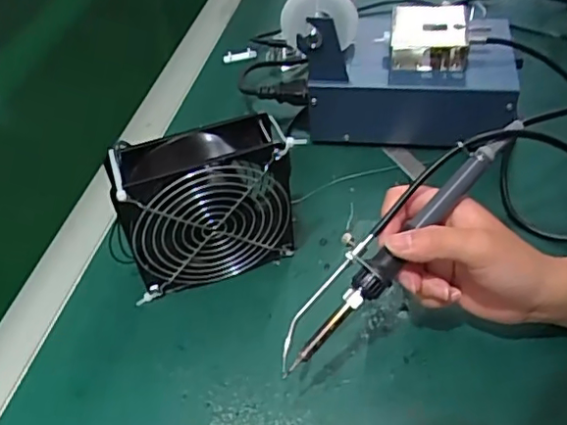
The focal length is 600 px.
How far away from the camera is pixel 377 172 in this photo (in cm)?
53.9

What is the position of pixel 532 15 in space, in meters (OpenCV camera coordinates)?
(0.269, -0.214, 0.650)

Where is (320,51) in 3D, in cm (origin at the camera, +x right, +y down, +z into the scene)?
(3.0, -13.3, 49.5)

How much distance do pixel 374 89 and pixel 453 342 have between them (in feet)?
0.727

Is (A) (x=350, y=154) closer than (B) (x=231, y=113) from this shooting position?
Yes

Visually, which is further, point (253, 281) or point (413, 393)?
point (253, 281)

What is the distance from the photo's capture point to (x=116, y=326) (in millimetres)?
453

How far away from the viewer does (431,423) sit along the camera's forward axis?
1.263 feet

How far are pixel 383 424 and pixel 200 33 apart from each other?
481 mm

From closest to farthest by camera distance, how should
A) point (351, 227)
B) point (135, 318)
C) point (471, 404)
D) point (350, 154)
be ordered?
point (471, 404)
point (135, 318)
point (351, 227)
point (350, 154)

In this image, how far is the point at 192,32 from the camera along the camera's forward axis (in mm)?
675

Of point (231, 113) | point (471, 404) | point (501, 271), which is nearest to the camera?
point (501, 271)

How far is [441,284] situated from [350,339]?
0.085m

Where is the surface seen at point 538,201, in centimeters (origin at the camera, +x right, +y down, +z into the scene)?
(21.0, -0.9, 49.5)

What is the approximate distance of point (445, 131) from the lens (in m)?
0.526

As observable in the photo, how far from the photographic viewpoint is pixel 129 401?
0.414 m

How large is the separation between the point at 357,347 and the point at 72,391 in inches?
7.99

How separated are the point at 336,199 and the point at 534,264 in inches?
7.74

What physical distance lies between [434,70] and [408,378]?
0.260 metres

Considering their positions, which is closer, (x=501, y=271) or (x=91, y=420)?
(x=501, y=271)

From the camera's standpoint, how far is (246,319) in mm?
453

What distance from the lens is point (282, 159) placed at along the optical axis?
40.7 centimetres

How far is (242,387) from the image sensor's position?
16.28 inches
